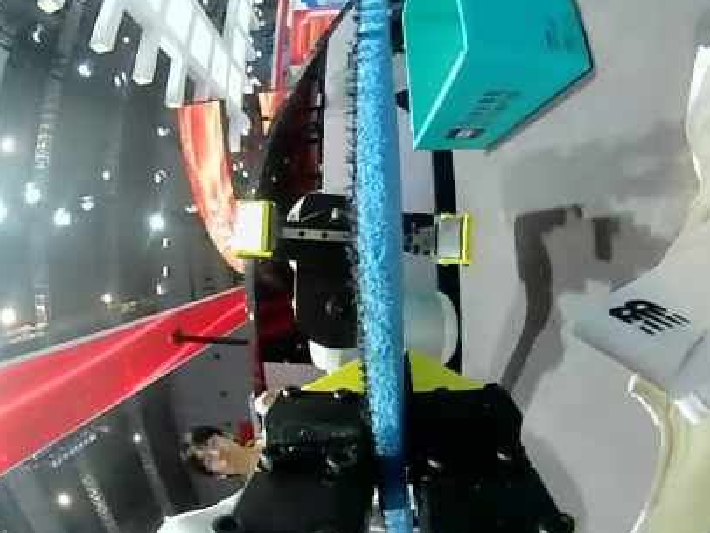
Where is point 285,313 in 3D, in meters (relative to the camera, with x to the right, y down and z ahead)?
(-0.523, 0.361, 2.764)

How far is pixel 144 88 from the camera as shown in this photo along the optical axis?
539.5 centimetres

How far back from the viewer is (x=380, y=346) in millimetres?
72

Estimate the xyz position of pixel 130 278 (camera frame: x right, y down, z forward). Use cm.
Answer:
(-391.4, 32.9, 561.4)

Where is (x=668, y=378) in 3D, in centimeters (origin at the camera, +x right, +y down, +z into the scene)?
(7.7, 3.2, 6.5)

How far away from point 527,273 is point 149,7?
762.0 centimetres

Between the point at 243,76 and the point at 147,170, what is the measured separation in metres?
2.751

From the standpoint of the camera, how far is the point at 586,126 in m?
0.309

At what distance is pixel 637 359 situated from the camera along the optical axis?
7.5cm

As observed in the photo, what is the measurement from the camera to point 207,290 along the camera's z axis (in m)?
7.126

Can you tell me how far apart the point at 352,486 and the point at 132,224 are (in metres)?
6.801

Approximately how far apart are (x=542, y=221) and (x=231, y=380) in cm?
724.7

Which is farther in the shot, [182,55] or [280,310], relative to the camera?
[182,55]

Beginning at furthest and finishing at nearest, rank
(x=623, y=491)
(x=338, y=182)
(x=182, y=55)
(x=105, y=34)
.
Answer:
(x=182, y=55) > (x=105, y=34) > (x=338, y=182) > (x=623, y=491)

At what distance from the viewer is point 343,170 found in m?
2.549

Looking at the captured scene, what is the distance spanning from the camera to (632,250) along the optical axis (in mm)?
263

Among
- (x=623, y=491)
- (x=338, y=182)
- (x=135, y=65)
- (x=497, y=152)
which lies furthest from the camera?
(x=135, y=65)

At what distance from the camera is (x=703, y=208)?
0.336 feet

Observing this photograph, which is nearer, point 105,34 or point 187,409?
point 105,34

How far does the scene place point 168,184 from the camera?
630.4cm

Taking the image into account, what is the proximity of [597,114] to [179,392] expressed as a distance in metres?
7.629

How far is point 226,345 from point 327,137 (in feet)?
17.806

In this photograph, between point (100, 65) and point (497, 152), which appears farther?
point (100, 65)
